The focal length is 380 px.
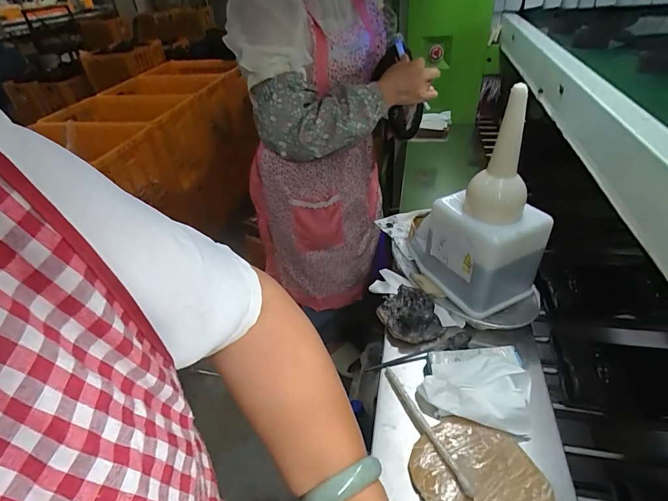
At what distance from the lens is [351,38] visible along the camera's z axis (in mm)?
864

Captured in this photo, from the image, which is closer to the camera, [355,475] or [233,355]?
[355,475]

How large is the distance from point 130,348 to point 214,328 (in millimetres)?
86

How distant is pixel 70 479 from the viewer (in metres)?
0.15

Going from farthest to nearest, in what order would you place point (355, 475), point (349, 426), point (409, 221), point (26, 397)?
1. point (409, 221)
2. point (349, 426)
3. point (355, 475)
4. point (26, 397)

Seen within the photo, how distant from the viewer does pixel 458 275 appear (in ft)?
2.16

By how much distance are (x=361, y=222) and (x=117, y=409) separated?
3.050ft

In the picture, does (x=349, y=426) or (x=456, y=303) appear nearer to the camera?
(x=349, y=426)

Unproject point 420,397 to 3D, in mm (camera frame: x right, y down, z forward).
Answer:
(125, 213, 554)

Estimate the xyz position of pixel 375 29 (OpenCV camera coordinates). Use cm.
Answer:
(10.3, -55.2, 95.4)

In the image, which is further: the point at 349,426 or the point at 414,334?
the point at 414,334

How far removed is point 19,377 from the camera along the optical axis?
0.14 metres

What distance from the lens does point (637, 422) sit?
1.762ft

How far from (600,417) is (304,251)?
732 millimetres

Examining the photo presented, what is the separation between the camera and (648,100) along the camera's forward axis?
597 millimetres

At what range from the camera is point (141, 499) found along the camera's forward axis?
17.4cm

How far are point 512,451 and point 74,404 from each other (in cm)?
50.6

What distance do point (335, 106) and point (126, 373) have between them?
0.63 m

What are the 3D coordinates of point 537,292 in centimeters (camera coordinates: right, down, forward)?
(37.1, 7.7, 69.8)

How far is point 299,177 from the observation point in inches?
36.48

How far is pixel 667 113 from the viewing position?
0.54 metres

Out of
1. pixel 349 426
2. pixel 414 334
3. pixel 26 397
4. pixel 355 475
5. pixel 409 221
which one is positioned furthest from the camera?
pixel 409 221

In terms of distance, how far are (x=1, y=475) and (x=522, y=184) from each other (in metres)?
0.63
